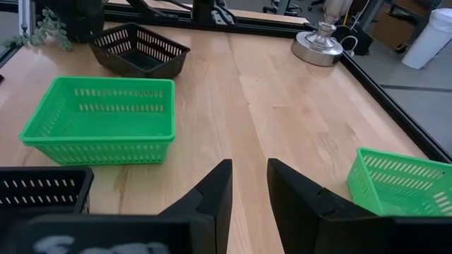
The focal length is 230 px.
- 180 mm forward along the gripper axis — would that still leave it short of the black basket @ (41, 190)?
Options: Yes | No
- No
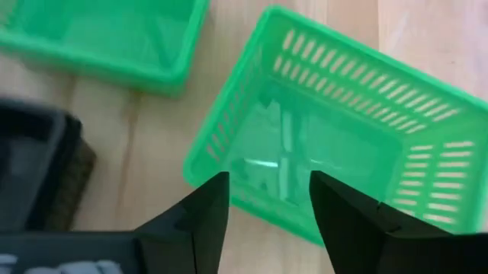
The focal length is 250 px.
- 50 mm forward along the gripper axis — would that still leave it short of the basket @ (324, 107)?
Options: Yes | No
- Yes
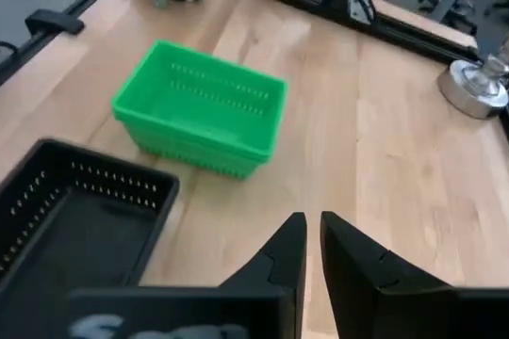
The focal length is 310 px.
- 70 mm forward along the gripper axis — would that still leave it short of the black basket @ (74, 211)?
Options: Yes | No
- Yes
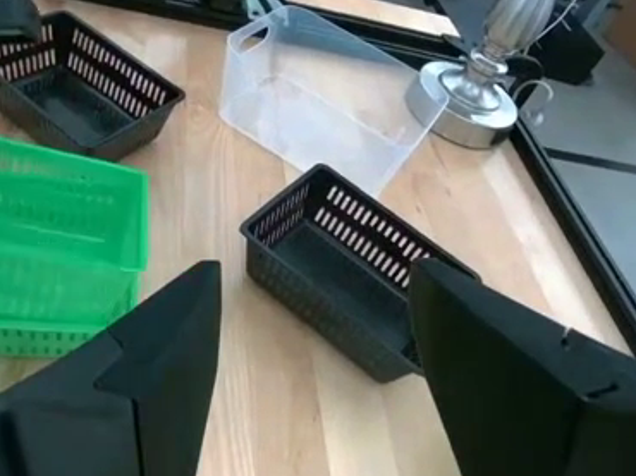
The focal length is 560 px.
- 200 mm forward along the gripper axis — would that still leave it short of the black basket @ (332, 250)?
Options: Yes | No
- Yes
